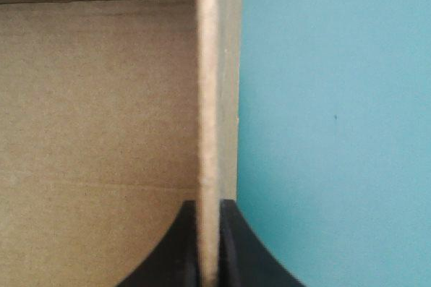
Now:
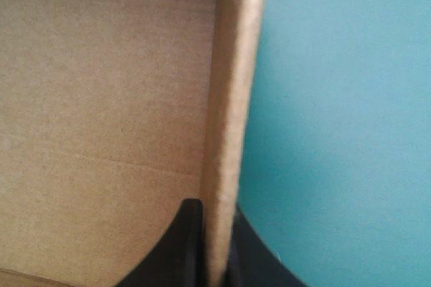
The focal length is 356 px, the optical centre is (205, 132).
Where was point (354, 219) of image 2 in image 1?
hidden
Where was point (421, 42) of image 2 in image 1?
[307, 127]
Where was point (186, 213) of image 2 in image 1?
on the gripper
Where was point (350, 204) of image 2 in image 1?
hidden
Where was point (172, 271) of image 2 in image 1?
on the gripper
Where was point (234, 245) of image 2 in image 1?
on the gripper
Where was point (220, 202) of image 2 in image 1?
moved
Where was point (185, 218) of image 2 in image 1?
on the gripper
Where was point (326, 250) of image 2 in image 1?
out of view
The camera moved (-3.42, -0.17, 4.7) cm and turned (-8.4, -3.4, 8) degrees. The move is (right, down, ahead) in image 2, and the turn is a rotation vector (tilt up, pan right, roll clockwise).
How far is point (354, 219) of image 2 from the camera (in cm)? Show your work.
In image 1: hidden, so can't triangulate
Estimated depth ≈ 20.2 cm
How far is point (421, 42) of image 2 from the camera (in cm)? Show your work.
In image 1: (307, 127)
Lens distortion: small
Without the rotation = (307, 127) rotated by (8.4, 3.4, -8) degrees = (327, 58)
Shift in x = 327 - 421 = -94 px
Pixels from centre = 327 - 205 = 122 px
Depth = (focal length × move right - pixels from centre × move ahead) / shift = (356 × (-3.42) - 122 × 4.7) / (-94) = (-1217.52 - 573.4) / (-94) = -1790.92 / (-94) = 19.1 cm
